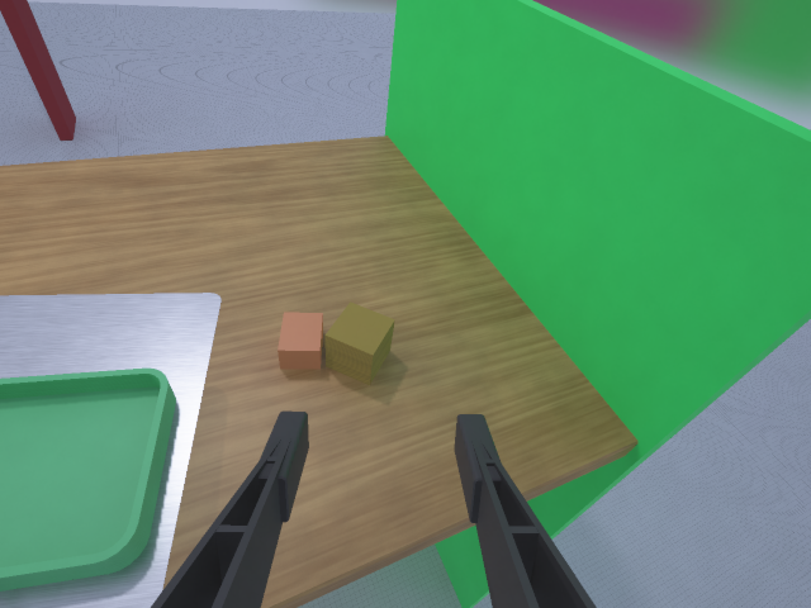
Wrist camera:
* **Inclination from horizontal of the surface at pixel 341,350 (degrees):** 89 degrees
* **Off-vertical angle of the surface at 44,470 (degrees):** 90 degrees
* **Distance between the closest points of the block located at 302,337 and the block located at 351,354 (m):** 0.005 m
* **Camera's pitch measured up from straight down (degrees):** 45 degrees
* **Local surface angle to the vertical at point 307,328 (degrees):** 90 degrees
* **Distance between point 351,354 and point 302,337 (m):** 0.052 m
